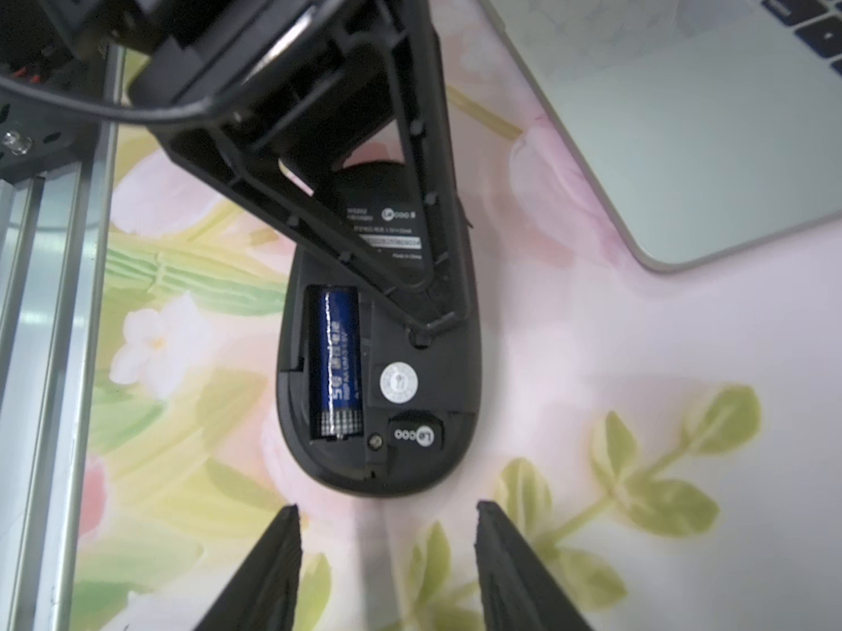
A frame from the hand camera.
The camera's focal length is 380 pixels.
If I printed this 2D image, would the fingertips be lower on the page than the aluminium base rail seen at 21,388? yep
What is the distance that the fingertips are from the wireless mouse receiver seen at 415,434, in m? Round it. roughly 0.02 m
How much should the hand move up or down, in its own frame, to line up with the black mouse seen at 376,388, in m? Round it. up 0.02 m
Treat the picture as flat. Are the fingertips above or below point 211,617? above
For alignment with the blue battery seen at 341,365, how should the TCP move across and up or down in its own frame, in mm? left 14 mm, up 25 mm
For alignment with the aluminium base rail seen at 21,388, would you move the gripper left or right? left
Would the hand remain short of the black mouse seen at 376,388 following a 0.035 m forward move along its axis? nope
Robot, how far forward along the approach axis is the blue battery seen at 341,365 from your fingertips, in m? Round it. roughly 0.03 m
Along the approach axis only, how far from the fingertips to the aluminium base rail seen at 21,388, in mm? roughly 71 mm
